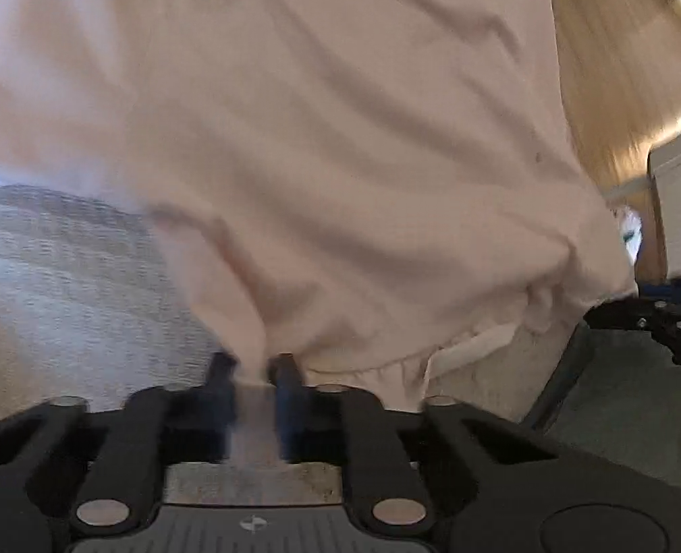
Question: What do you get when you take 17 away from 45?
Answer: Twenty-eight (28)

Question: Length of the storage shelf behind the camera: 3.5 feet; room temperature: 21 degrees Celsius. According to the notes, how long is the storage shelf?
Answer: The storage shelf is 3.5 feet long.

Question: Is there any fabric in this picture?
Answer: Yes, there is.

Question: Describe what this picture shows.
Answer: A wrinkled, pale pinkish cloth lies over a grey textured surface, with part of it between the fingers of a dark gripper at the bottom.

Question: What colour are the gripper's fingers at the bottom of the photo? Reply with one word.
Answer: Black

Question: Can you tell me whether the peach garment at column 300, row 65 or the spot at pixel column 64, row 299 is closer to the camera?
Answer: spot at pixel column 64, row 299

